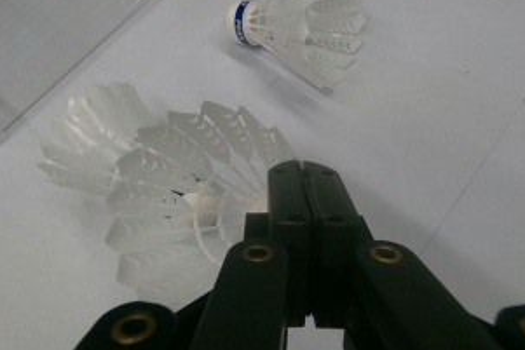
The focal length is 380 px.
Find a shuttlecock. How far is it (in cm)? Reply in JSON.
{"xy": [304, 23], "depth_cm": 17.6}
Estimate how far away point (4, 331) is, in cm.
19.1
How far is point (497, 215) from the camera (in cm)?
17.4
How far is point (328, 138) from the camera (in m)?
0.205
